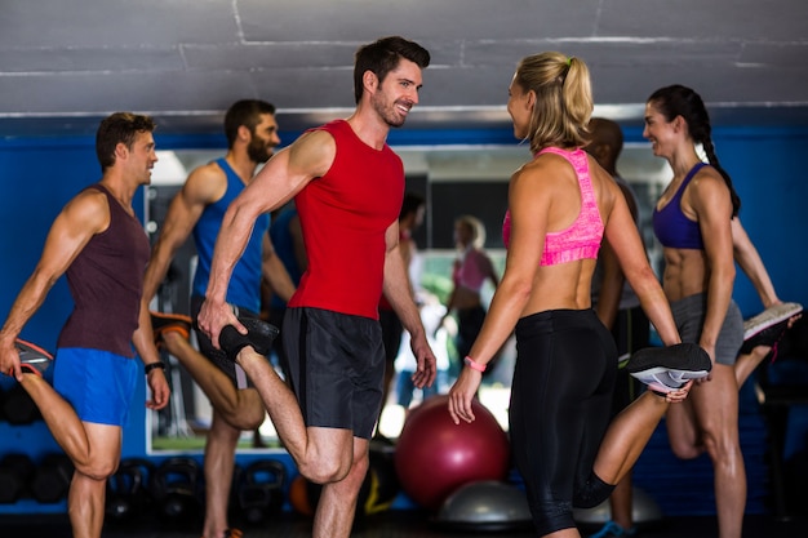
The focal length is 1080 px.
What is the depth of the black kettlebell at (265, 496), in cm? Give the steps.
Edges: (262, 459), (261, 523)
Physical size: about 34.8 cm
Size in pixels = sqrt((262 - 261)^2 + (523 - 459)^2) = 64 px
Distance from the camera = focal length * physical size / size in pixels = 1080 * 34.8 / 64 = 587.2 cm
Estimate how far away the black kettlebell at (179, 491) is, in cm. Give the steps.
Edges: (176, 457), (176, 525)
Physical size: about 36.8 cm
Size in pixels = 525 - 457 = 68 px
Distance from the camera = focal length * physical size / size in pixels = 1080 * 36.8 / 68 = 584.5 cm
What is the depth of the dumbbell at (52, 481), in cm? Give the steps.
Edges: (52, 453), (52, 503)
Physical size: about 27.4 cm
Size in pixels = 503 - 453 = 50 px
Distance from the camera = focal length * physical size / size in pixels = 1080 * 27.4 / 50 = 591.8 cm
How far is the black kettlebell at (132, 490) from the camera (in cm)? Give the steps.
Edges: (130, 458), (130, 520)
Physical size: about 34.1 cm
Size in pixels = 520 - 458 = 62 px
Distance from the camera = focal length * physical size / size in pixels = 1080 * 34.1 / 62 = 594.0 cm
